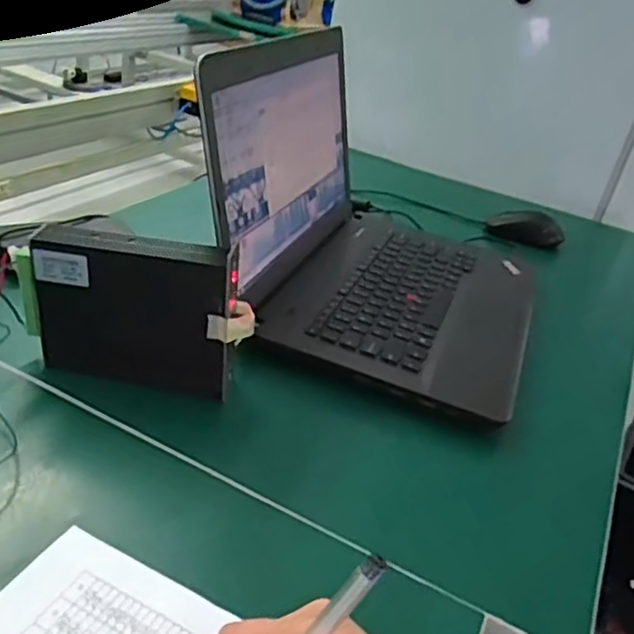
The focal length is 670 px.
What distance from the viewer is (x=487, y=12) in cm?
123.4

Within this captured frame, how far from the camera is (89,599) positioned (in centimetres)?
36.6

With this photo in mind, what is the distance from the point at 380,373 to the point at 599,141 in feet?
2.557

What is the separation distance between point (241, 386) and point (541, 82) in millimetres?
943

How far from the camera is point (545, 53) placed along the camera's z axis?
3.867ft

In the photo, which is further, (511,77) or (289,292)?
(511,77)

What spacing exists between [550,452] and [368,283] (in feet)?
0.825

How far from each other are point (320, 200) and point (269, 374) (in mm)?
283

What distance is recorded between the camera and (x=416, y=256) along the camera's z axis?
778 mm

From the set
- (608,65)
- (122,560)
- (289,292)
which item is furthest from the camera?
(608,65)

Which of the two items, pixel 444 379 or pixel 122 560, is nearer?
pixel 122 560

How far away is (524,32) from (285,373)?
0.921 m

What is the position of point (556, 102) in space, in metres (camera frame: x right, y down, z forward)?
(0.427, -0.382, 1.194)

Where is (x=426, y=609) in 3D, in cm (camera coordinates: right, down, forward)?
(6.8, 18.0, 41.3)

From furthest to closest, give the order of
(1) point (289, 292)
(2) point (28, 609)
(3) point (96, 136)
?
(3) point (96, 136) > (1) point (289, 292) > (2) point (28, 609)

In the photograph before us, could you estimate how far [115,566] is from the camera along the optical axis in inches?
15.20

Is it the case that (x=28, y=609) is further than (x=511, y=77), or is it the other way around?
(x=511, y=77)

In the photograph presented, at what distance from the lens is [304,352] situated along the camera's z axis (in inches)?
22.57

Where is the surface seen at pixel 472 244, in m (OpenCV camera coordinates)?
(0.195, -0.091, 0.837)

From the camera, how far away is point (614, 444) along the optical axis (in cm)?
55.0

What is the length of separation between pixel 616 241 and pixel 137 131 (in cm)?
137.3

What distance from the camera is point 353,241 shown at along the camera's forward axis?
2.592 feet

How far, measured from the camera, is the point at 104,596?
369mm
